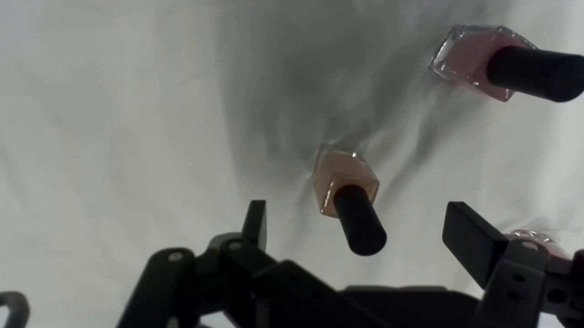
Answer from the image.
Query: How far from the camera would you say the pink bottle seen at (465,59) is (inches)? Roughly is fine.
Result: 6 inches
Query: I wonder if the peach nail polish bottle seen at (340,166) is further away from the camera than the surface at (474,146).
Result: no
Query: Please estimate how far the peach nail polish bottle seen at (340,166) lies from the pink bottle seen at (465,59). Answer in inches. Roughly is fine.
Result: 3 inches
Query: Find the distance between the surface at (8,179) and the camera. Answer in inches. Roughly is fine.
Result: 8 inches
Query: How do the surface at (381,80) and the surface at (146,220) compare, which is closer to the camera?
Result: the surface at (381,80)
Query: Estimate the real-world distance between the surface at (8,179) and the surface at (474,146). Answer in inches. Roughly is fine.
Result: 12 inches
